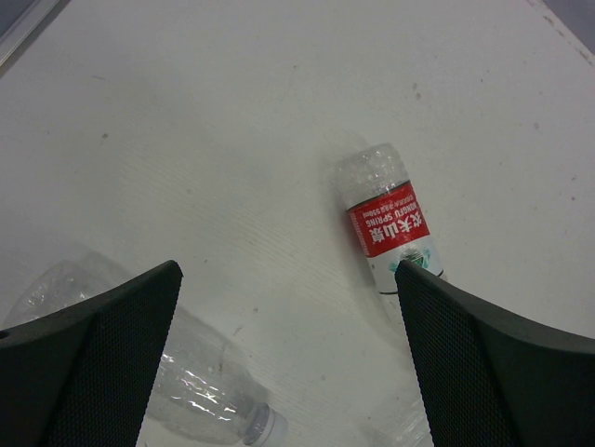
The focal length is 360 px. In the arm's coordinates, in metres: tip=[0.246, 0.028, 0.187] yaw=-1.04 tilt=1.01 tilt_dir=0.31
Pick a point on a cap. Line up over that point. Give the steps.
Cap: at (275, 428)
Where the gripper would land: (225, 279)
Error right in the picture ≈ 0.036 m
Error up in the picture ≈ -0.114 m
Picture right, in the arm's axes = (cos(yaw), sin(yaw)) = (cos(-1.04), sin(-1.04)) = (0.506, -0.862)
Picture up, in the arm's axes = (-sin(yaw), cos(yaw)) = (0.862, 0.506)
Move = error right × picture right + error up × picture up = 0.036 × (0.506, -0.862) + (-0.114) × (0.862, 0.506) = (-0.080, -0.089) m
Target = tip + move = (0.246, 0.028) + (-0.080, -0.089) = (0.166, -0.061) m
Distance to move = √((-0.080)² + (-0.089)²) = 0.120 m
Lined up before the move (within 0.02 m)? 0.120 ≥ 0.02, so no
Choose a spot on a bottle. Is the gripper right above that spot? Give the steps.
Bottle: at (376, 193)
Where the gripper would land: (225, 279)
Error right in the picture ≈ 0.117 m
Error up in the picture ≈ 0.073 m
Picture right, in the arm's axes = (cos(yaw), sin(yaw)) = (cos(-1.04), sin(-1.04)) = (0.506, -0.862)
Picture up, in the arm's axes = (-sin(yaw), cos(yaw)) = (0.862, 0.506)
Move = error right × picture right + error up × picture up = 0.117 × (0.506, -0.862) + 0.073 × (0.862, 0.506) = (0.122, -0.064) m
Target = tip + move = (0.246, 0.028) + (0.122, -0.064) = (0.368, -0.036) m
Distance to move = √(0.122² + (-0.064)²) = 0.138 m
Lined up (within 0.02 m)? 0.138 ≥ 0.02, so no
